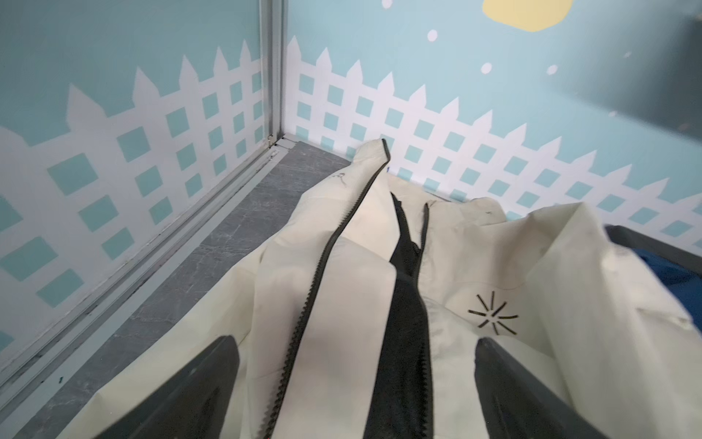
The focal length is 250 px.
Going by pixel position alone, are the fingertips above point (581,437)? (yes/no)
yes
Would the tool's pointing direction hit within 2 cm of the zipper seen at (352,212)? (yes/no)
no
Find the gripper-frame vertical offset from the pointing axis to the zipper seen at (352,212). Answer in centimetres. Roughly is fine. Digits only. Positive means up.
-4
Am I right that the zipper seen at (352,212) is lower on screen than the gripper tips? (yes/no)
no
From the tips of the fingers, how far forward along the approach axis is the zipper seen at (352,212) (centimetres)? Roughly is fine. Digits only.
20
